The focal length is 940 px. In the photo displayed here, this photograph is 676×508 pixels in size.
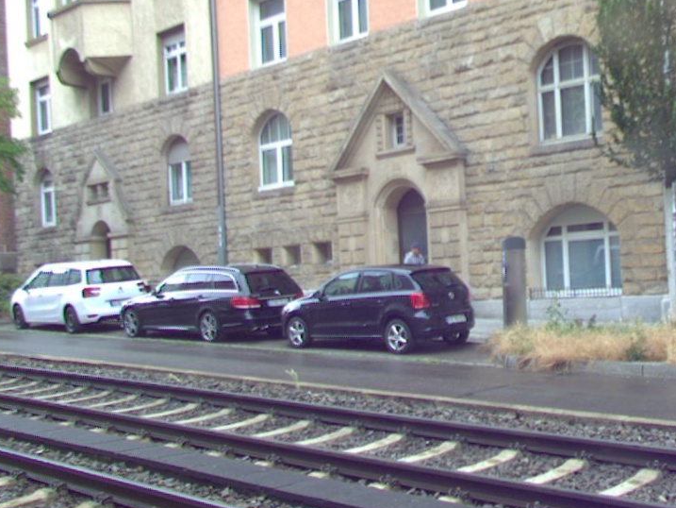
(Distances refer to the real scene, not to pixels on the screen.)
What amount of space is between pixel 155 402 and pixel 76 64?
74.0ft

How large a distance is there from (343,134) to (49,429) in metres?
14.9

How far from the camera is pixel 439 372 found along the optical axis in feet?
43.7

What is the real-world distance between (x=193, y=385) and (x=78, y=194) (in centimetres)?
2153

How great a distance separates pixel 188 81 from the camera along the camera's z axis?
1105 inches

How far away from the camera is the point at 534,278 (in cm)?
1912

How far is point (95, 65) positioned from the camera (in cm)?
3067

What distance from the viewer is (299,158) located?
24.4 meters

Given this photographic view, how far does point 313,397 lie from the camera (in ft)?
34.5

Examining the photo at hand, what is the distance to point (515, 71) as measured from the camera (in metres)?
19.2

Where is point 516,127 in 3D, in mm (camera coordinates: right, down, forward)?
(3694, -2545, 19104)

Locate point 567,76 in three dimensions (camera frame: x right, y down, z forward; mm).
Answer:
(4662, -3513, 18725)

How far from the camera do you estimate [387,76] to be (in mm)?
21565

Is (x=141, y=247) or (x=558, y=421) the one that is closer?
(x=558, y=421)

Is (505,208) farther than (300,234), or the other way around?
(300,234)

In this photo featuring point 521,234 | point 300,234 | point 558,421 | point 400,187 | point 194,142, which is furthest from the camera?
point 194,142

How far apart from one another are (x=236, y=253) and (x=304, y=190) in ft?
10.9

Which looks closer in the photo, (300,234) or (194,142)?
(300,234)

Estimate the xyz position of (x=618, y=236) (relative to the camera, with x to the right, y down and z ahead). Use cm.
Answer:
(554, -34, 1798)

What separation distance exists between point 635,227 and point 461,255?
4224mm

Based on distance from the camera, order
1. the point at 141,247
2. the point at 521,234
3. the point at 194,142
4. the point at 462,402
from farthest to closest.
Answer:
the point at 141,247, the point at 194,142, the point at 521,234, the point at 462,402

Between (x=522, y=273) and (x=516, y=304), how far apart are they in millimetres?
560

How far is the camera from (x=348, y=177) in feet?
73.7
